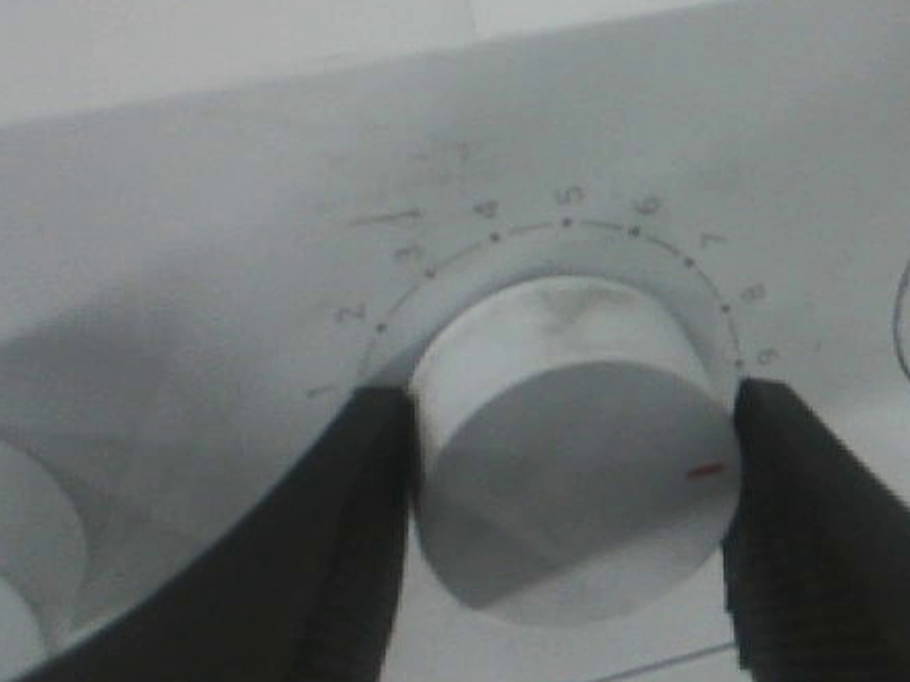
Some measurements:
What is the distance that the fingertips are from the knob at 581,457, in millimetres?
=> 14 mm.
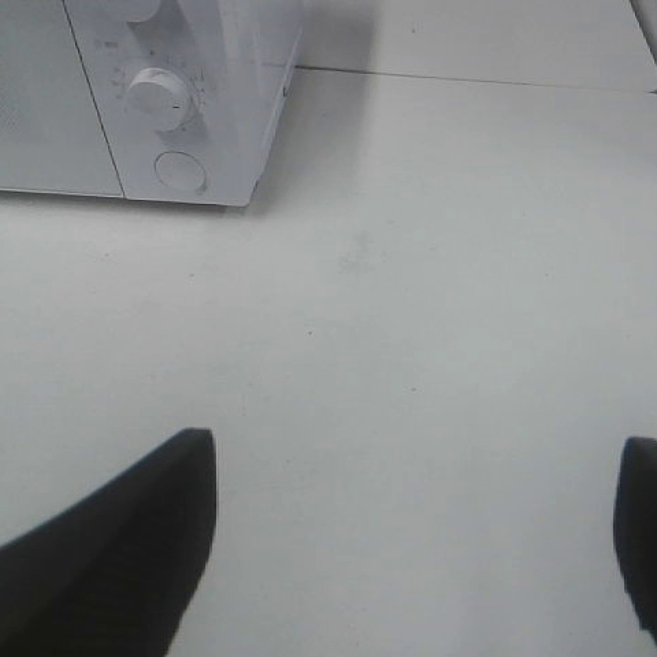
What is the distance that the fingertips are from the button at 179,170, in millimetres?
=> 435 mm.
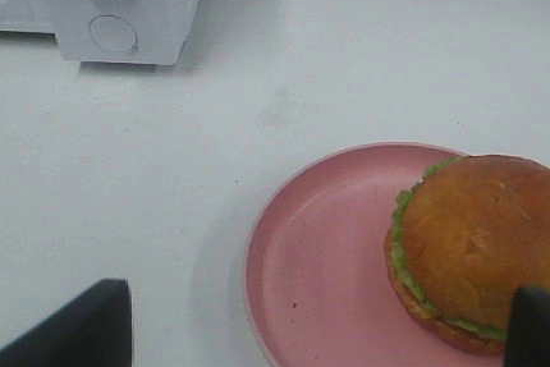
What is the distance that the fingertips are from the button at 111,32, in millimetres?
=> 432 mm.
